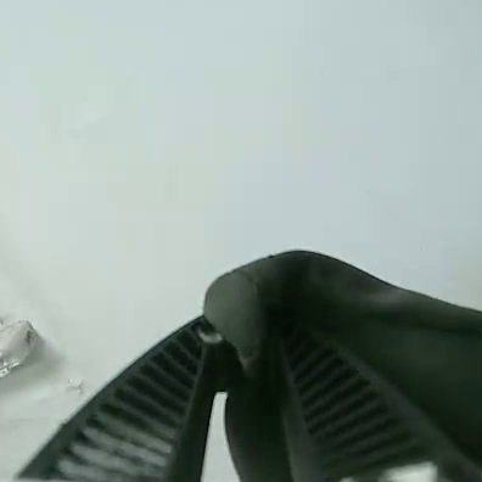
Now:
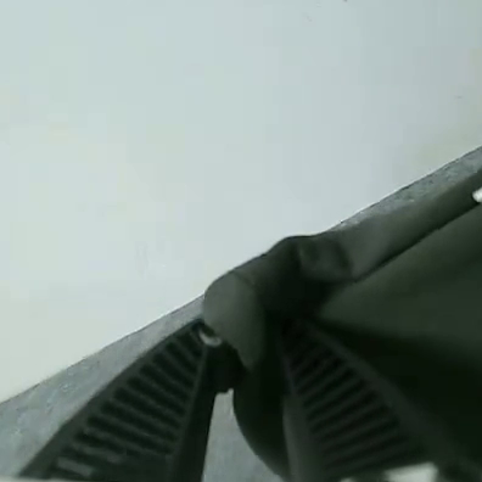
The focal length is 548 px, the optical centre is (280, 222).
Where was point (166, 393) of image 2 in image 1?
on the gripper
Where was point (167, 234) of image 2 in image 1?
hidden
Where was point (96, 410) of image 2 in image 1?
on the gripper
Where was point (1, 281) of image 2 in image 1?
hidden
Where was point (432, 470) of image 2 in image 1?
on the gripper
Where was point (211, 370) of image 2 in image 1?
on the gripper
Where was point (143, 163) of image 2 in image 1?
hidden
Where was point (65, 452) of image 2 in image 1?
on the gripper
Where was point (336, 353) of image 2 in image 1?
on the gripper
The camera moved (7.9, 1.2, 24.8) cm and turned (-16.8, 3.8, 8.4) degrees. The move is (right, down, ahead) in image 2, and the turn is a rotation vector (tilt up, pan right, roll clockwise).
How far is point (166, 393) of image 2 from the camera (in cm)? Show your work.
Same point in image 1: it moves with the camera, so can't triangulate
Depth ≈ 9.8 cm
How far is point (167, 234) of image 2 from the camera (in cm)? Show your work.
Same point in image 1: hidden, so can't triangulate
Depth ≈ 36.1 cm
